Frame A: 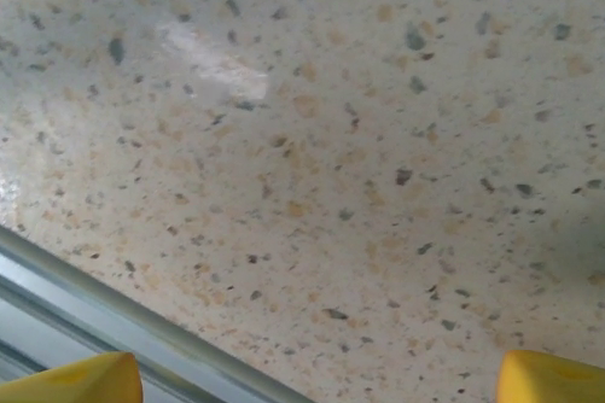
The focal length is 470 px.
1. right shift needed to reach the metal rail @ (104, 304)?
No
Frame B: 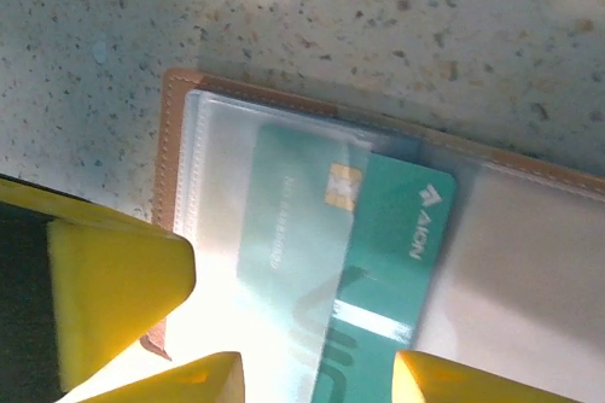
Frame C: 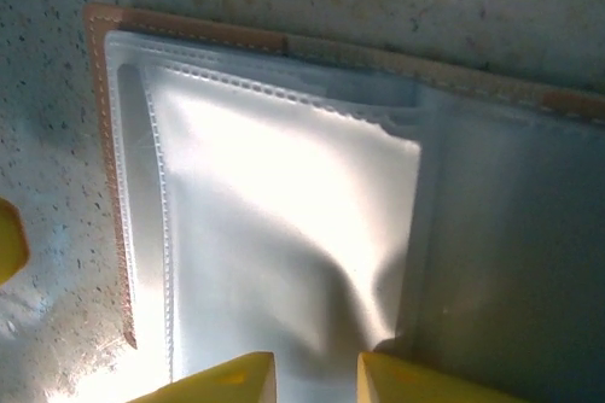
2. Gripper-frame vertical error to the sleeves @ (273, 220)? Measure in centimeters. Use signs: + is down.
-2.7
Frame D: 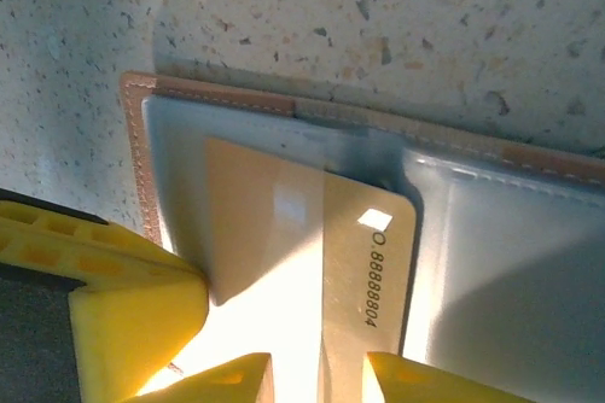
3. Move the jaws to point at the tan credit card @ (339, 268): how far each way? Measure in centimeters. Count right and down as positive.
[0.5, -1.3]
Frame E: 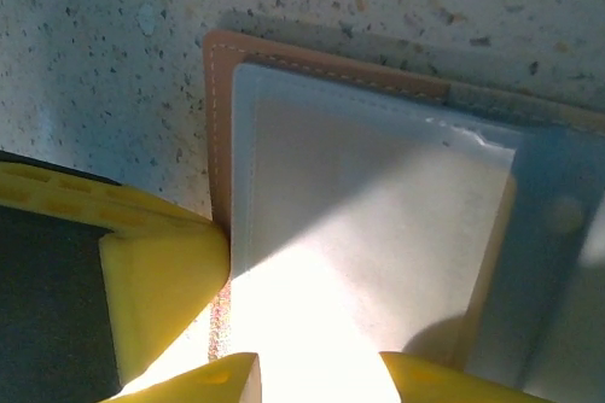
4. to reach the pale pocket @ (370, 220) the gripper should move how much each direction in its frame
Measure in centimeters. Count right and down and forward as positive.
[0.9, -3.1, 0.8]
